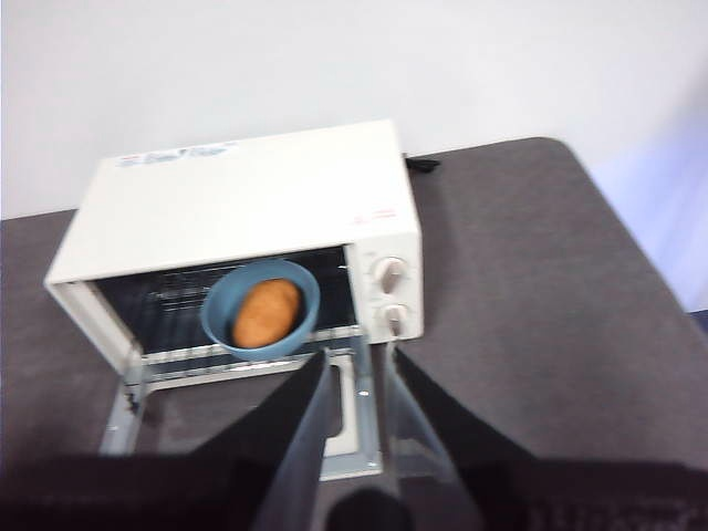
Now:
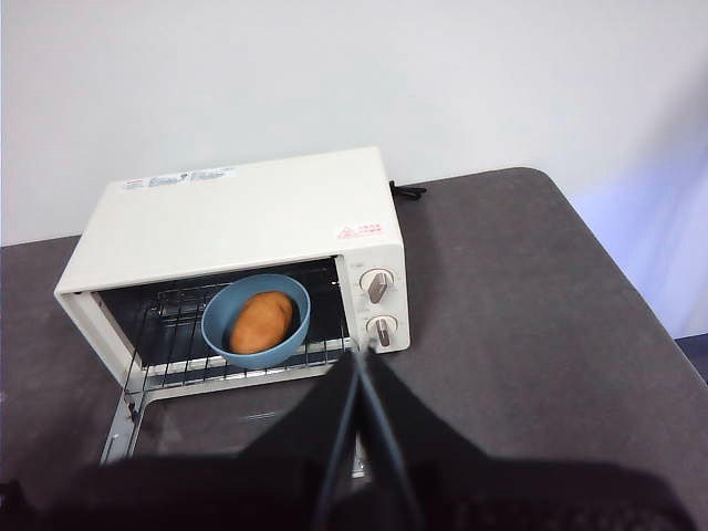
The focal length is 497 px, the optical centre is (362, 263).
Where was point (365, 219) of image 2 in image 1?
[378, 204]
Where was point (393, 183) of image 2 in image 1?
[405, 155]
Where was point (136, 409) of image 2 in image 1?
[136, 400]
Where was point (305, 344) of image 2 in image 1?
[313, 332]
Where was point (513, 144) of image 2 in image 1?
[532, 113]
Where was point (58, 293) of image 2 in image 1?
[49, 283]
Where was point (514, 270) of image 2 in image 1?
[531, 251]
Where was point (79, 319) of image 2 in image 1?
[73, 309]
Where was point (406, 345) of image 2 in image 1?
[418, 334]
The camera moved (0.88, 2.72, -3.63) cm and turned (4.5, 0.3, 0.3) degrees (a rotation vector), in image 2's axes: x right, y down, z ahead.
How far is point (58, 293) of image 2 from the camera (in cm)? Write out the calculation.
Match in image 1: (49, 283)
Lens distortion: small
Corrected for the turn = (49, 283) rotated by (-4.5, -0.3, -0.3) degrees = (44, 324)
Parallax in y = 324 − 293 = 31 px
Pixels from centre = 324 − 263 = 61 px
Depth = (focal length × move down − pixels from centre × move ahead) ÷ parallax = (497 × 2.72 − 61 × (-3.63)) ÷ 31 = (1351.84 − (-221.43)) ÷ 31 = 1573.27 ÷ 31 = 50.8 cm
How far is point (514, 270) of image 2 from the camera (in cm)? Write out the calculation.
Match in image 1: (531, 251)
Lens distortion: small
Corrected for the turn = (531, 251) rotated by (-4.5, -0.3, -0.3) degrees = (528, 289)
Parallax in y = 289 − 270 = 19 px
Pixels from centre = 289 − 263 = 26 px
Depth = (focal length × move down − pixels from centre × move ahead) ÷ parallax = (497 × 2.72 − 26 × (-3.63)) ÷ 19 = (1351.84 − (-94.38)) ÷ 19 = 1446.22 ÷ 19 = 76.1 cm
